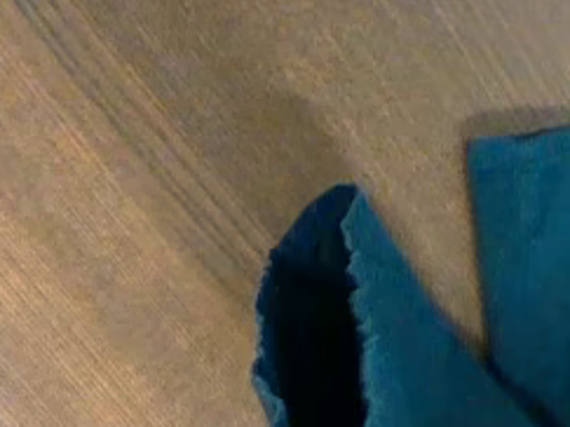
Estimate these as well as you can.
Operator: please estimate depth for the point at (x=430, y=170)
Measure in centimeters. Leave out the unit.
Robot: 37.4
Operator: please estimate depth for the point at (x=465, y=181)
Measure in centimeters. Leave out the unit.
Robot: 38.1
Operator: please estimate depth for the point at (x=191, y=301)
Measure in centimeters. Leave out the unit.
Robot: 31.9
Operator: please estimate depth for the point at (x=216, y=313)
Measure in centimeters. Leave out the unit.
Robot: 32.3
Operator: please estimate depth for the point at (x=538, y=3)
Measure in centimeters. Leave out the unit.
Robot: 41.4
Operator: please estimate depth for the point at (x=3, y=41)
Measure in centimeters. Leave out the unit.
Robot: 30.8
